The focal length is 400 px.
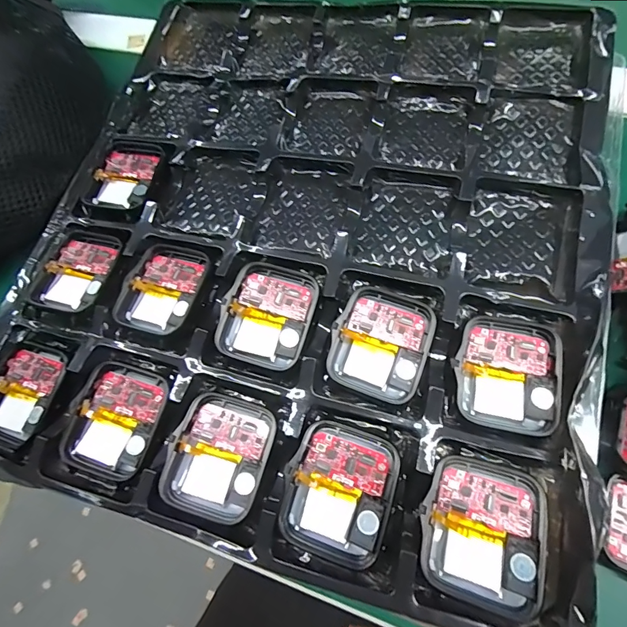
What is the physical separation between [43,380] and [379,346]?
14.8 cm

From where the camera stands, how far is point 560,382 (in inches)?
5.83

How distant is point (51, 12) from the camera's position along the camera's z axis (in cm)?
27.4

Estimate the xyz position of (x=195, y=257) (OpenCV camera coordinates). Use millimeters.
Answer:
(-55, -27, 188)

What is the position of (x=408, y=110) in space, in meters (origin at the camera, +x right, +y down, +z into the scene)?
(0.051, -0.109, 0.206)

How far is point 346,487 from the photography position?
0.150 m

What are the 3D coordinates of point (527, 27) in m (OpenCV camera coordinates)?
(0.119, -0.159, 0.209)

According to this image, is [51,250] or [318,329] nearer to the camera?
[318,329]

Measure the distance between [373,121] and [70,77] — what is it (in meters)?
0.219

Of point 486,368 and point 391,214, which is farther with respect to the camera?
point 391,214

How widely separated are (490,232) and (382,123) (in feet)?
0.273

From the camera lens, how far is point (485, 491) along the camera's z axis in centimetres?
14.3

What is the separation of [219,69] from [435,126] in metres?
0.136

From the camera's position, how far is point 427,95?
0.667ft

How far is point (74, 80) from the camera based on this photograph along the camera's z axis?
27.3cm

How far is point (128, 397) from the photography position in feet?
0.568

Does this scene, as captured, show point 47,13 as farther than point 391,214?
Yes

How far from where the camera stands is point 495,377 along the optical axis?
157 millimetres

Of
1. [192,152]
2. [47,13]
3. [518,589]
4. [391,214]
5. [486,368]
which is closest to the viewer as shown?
[518,589]

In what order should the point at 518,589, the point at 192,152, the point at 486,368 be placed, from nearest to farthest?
1. the point at 518,589
2. the point at 486,368
3. the point at 192,152

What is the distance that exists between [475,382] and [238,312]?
0.101 metres

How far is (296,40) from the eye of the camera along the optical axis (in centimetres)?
23.7

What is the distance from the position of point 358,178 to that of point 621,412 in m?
0.155
